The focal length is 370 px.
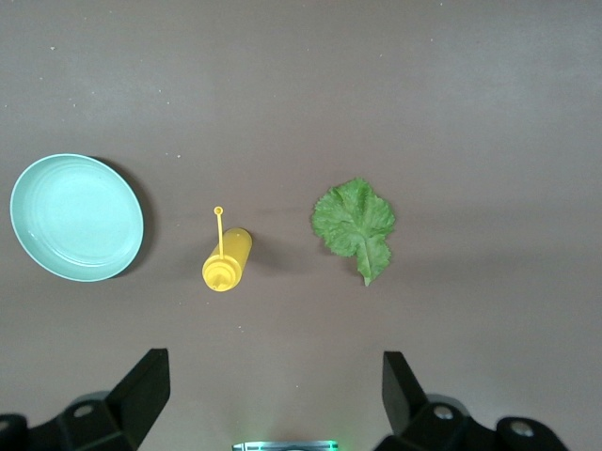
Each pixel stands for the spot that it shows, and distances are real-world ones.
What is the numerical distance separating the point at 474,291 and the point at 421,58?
1.232ft

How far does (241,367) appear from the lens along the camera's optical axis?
63.8 centimetres

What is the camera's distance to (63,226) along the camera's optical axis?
0.568m

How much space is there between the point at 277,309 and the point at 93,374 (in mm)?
354

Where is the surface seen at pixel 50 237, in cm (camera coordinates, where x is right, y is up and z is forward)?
(-40.1, -1.6, 57.1)

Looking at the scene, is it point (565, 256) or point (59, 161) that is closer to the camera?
point (59, 161)

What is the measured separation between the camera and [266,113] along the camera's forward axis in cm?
53.1

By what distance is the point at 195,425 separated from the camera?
0.668 m

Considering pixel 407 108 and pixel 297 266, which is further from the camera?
pixel 297 266

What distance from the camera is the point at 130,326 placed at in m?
0.617

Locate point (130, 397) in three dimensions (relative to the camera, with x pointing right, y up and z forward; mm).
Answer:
(-56, -55, 116)

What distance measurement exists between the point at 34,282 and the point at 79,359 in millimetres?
155

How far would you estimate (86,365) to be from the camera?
63.7 cm

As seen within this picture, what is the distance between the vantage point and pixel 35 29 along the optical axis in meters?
0.504

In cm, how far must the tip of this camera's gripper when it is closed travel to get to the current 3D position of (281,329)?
47.0

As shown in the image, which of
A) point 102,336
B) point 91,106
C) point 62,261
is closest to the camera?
point 91,106

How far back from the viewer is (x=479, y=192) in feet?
1.833

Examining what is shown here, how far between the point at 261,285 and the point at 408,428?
510 mm

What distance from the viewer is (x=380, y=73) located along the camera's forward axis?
0.517m

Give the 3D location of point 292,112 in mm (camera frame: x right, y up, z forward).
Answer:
(-16, 168, 530)

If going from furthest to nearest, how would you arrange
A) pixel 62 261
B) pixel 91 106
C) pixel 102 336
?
pixel 102 336 → pixel 62 261 → pixel 91 106

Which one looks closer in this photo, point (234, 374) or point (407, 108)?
point (407, 108)

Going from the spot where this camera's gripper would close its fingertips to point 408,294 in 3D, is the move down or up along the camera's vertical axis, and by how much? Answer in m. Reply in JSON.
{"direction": "down", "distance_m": 0.052}

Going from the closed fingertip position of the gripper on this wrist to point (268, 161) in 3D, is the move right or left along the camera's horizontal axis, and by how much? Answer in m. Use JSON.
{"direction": "left", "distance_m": 0.041}

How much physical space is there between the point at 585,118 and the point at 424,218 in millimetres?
272

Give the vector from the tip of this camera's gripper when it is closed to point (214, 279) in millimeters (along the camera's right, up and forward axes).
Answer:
(-93, -2, 266)

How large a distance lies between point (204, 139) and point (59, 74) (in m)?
0.223
